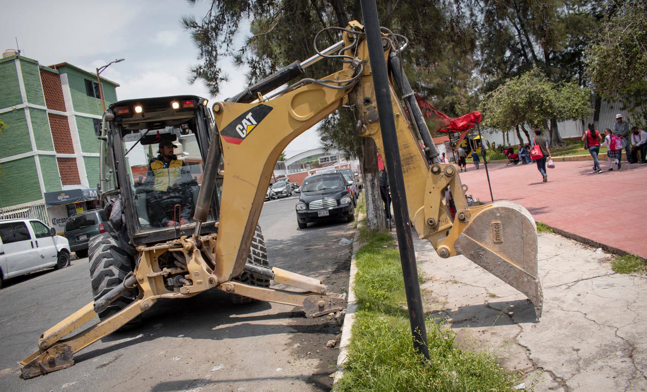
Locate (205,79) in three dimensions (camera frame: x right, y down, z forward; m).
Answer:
(-2.51, -2.48, 8.78)

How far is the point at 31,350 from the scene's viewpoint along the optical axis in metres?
5.64

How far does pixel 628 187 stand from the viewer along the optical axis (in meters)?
9.59

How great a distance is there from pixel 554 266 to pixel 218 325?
178 inches

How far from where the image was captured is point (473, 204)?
38.1ft

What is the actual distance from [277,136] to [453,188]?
178 cm

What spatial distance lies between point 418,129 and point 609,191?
784 cm

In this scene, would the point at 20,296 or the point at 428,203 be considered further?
the point at 20,296

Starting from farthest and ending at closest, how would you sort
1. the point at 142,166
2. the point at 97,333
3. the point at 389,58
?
the point at 142,166, the point at 97,333, the point at 389,58

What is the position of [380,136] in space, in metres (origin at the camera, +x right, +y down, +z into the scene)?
(0.54, -0.57, 3.92)

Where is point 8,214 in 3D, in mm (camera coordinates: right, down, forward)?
(-17041, 1028, 22391)

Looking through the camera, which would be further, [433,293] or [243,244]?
[433,293]

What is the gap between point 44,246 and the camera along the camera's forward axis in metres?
13.3

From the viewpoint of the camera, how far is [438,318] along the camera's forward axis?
154 inches

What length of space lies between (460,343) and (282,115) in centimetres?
274

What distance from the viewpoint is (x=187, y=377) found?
4.16 metres

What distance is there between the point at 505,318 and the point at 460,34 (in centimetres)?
663

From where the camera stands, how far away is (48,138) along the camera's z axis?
87.5ft

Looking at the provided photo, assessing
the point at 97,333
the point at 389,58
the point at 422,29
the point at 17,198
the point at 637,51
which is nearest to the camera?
the point at 389,58

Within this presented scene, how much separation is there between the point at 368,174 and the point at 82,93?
2823cm

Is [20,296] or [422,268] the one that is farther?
[20,296]

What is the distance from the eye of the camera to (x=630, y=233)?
19.4ft

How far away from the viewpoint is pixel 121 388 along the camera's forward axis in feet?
13.5
